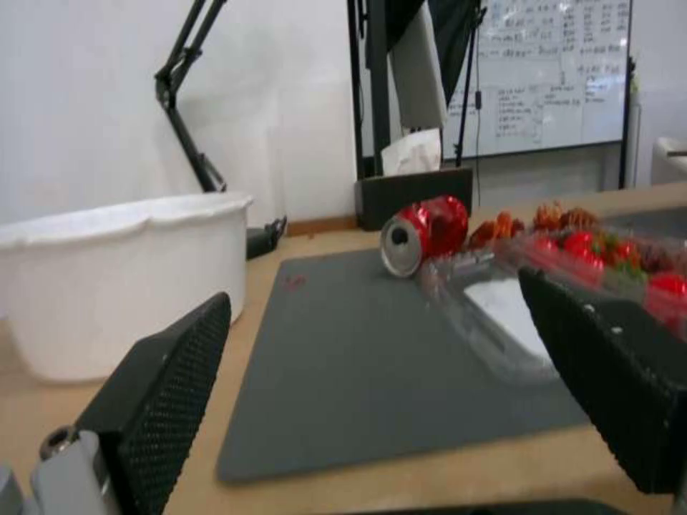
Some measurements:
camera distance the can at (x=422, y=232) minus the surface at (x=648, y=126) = -2187 mm
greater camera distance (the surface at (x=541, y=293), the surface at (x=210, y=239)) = the surface at (x=210, y=239)
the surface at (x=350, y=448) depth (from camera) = 183 mm
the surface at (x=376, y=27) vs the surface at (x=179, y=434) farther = the surface at (x=376, y=27)
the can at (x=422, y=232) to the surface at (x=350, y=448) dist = 248 mm
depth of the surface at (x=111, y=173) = 739 mm
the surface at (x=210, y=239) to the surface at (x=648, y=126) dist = 3395 mm
